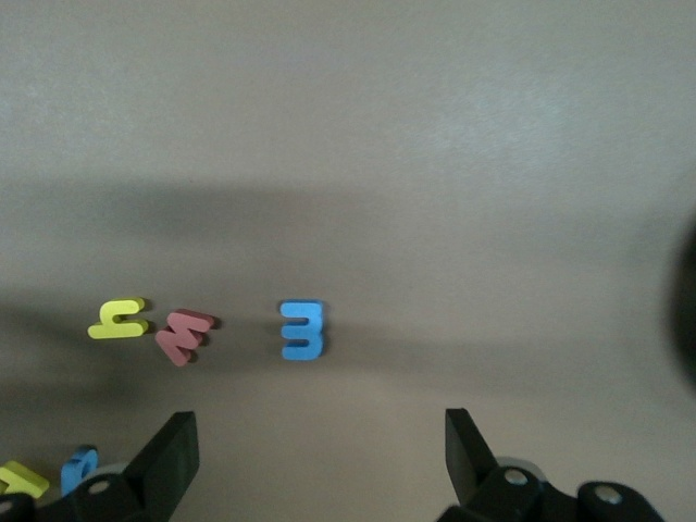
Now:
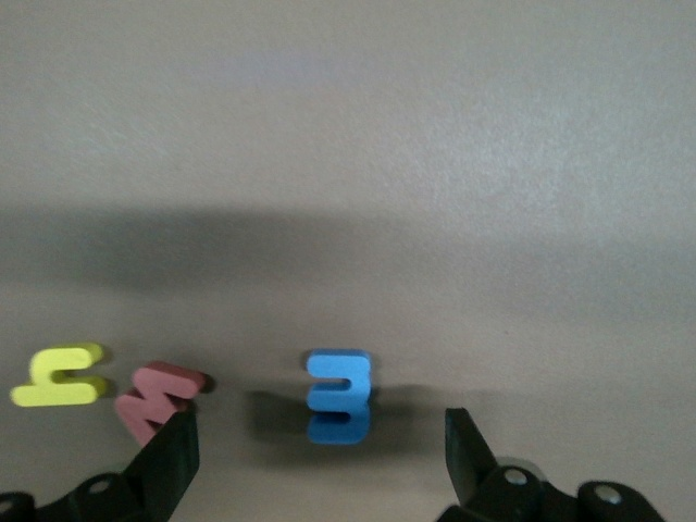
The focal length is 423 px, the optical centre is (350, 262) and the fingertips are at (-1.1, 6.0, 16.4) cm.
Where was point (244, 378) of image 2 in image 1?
[240, 318]
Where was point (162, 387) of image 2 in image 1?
[186, 325]
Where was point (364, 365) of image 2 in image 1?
[318, 309]
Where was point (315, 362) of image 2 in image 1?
[286, 307]
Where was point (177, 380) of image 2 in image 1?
[196, 320]
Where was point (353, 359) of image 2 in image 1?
[311, 305]
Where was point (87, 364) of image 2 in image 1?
[136, 311]
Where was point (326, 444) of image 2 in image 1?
[294, 359]
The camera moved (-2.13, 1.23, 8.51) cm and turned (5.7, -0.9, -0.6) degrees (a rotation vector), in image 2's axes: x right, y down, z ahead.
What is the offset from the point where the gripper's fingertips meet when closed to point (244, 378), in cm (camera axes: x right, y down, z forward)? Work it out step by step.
Match in image 1: (240, 318)
Lens distortion: small
With the camera's turn undone = (240, 318) rotated by (-5.7, 0.9, 0.6) degrees = (244, 360)
Disparity in y = 360 − 378 = -18 px
Pixels from centre = 360 − 262 = 98 px
Depth = (focal length × move down − pixels from centre × move ahead) / disparity = (423 × 1.23 − 98 × 8.51) / (-18) = (520.29 − 833.98) / (-18) = -313.69 / (-18) = 17.4 cm
Right of the camera = (x − centre x) × depth / focal length = (244 − 350) × 17.4 / 423 = -4.4 cm
Down from the camera = (y − centre y) × depth / focal length = (378 − 262) × 17.4 / 423 = 4.8 cm
Offset = (right, down, depth) − fingertips = (-4.4, 4.8, 17.4) − (-1.1, 6.0, 16.4) = (-3.3, -1.2, 1.0) cm
Would closing now pinch that exact spot? maybe
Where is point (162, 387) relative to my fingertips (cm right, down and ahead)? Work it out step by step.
Match in image 1: (186, 325)
Lens distortion: small
With the camera's turn undone = (186, 325) rotated by (-5.7, 0.9, 0.6) degrees = (190, 367)
Disparity in x = 190 − 162 = 28 px
Pixels from centre = 190 − 350 = -160 px
Depth = (focal length × move right − pixels from centre × move ahead) / disparity = (423 × (-2.13) − (-160) × 8.51) / 28 = (-900.99 − (-1361.6)) / 28 = 460.61 / 28 = 16.5 cm
Right of the camera = (x − centre x) × depth / focal length = (162 − 350) × 16.5 / 423 = -7.3 cm
Down from the camera = (y − centre y) × depth / focal length = (387 − 262) × 16.5 / 423 = 4.9 cm
Offset = (right, down, depth) − fingertips = (-7.3, 4.9, 16.5) − (-1.1, 6.0, 16.4) = (-6.2, -1.1, 0.1) cm
Would closing now pinch that exact spot? no
